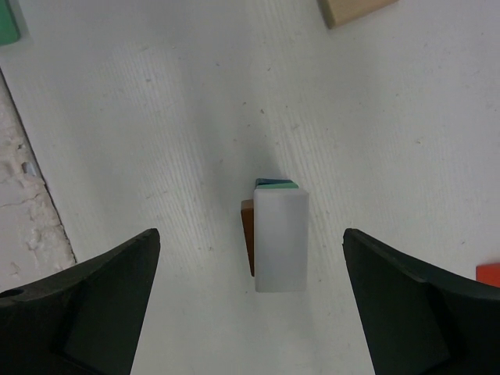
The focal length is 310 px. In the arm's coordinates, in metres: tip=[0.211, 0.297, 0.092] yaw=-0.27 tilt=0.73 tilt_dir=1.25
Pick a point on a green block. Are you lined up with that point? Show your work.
Green block: pixel (14, 35)
Where the gripper would land if lowered straight down: (252, 219)
Error right in the picture: about -0.176 m
Error up in the picture: about 0.123 m
Picture right, in the arm's axes = (cos(yaw), sin(yaw)) = (cos(-0.27), sin(-0.27)) = (0.964, -0.267)
Picture up, in the arm's axes = (-sin(yaw), cos(yaw)) = (0.267, 0.964)
Move = error right * picture right + error up * picture up = -0.176 * (0.964, -0.267) + 0.123 * (0.267, 0.964) = (-0.137, 0.166) m
Goal = tip + move = (0.211, 0.297) + (-0.137, 0.166) = (0.074, 0.463) m
Distance to move = sqrt((-0.137)^2 + 0.166^2) = 0.215 m
Lined up (within 0.02 m)? 0.215 >= 0.02, so no
